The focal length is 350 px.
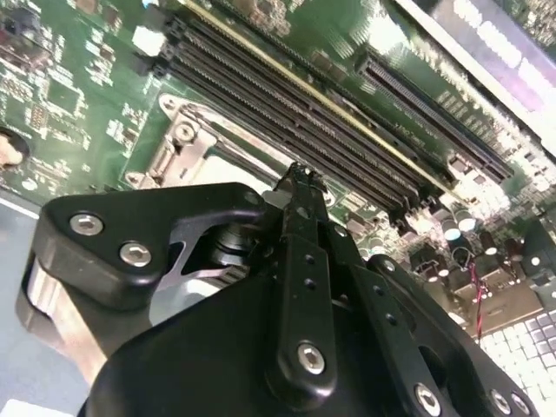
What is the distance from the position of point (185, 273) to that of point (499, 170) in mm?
143

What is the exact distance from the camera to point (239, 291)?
7.9cm

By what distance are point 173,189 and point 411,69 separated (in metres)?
0.108

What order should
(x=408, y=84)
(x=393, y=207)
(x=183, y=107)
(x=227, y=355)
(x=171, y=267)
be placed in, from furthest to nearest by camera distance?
(x=393, y=207)
(x=183, y=107)
(x=408, y=84)
(x=171, y=267)
(x=227, y=355)

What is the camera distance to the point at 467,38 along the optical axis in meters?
0.069

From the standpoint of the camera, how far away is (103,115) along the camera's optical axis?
0.560ft

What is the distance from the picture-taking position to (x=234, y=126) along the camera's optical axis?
165 mm

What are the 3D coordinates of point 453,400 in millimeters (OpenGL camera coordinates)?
(42, -46, -81)

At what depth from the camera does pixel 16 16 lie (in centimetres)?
14.3

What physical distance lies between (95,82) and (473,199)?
0.196 m

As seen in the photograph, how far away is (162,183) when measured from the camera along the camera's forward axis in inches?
7.39

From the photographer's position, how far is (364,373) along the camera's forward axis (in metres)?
0.072

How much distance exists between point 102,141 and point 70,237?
133 millimetres

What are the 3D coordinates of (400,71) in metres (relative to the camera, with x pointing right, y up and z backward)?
(0.051, 0.056, -0.141)

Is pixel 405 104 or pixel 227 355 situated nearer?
pixel 227 355

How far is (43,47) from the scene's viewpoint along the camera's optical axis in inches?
5.93

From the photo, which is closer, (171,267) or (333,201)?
(171,267)

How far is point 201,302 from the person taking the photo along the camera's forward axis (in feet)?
0.236

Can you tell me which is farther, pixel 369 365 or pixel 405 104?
pixel 405 104

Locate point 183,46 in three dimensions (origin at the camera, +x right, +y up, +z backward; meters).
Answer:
(-0.038, 0.065, -0.139)

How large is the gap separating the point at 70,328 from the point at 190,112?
11.6 cm

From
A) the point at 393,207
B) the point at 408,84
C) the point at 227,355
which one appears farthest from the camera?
the point at 393,207

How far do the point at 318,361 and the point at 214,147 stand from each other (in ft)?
0.418
